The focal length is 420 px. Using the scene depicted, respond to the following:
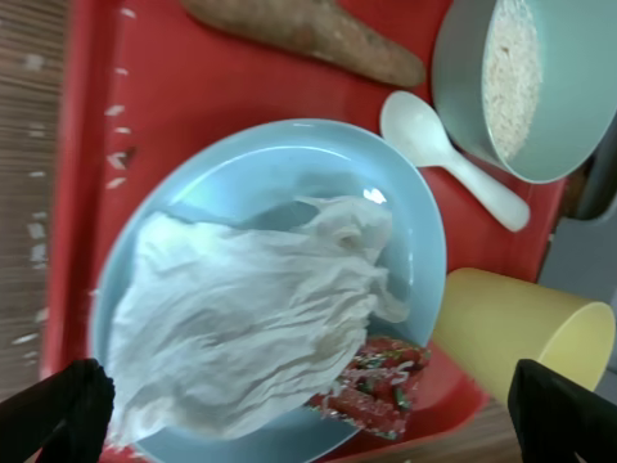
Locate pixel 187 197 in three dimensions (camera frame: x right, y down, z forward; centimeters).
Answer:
(-4.9, -1.4, 16.9)

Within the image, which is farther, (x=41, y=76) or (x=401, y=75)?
(x=401, y=75)

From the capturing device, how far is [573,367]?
0.797 ft

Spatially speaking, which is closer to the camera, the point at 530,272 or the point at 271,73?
the point at 271,73

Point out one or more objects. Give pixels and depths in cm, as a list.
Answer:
- napkin (247, 323): 18.6 cm
- wrapper (373, 387): 24.0 cm

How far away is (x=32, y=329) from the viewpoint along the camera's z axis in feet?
0.552

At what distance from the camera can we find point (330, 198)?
0.678 ft

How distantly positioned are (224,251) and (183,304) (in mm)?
28

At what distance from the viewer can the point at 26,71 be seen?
145mm

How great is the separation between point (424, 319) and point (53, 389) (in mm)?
229

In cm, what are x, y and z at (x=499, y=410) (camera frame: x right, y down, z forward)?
(17.0, 16.0, 36.8)

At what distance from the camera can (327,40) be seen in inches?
6.61

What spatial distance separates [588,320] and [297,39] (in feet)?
0.692

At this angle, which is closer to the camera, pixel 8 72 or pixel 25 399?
pixel 25 399

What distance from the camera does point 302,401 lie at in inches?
7.49

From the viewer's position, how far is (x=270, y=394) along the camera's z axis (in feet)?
0.609

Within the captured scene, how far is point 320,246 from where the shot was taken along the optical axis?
0.669 ft

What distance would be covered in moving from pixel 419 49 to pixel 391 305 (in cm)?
14.2
